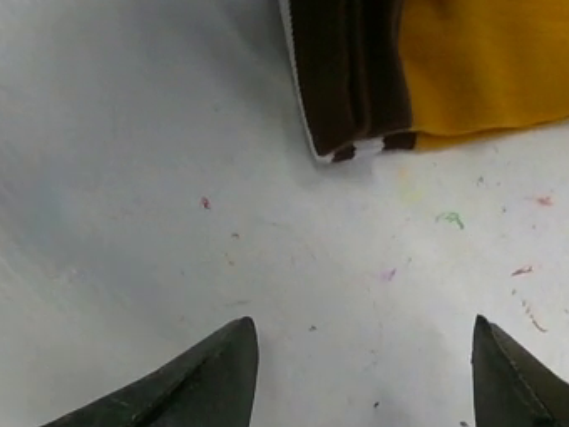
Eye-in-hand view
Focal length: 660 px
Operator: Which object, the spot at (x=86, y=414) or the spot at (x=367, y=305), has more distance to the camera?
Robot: The spot at (x=367, y=305).
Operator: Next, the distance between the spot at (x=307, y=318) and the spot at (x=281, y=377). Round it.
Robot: Approximately 2 centimeters.
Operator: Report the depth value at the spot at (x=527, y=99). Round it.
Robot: Approximately 21 centimeters.
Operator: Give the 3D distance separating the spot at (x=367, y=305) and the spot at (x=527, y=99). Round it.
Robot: Approximately 9 centimeters.
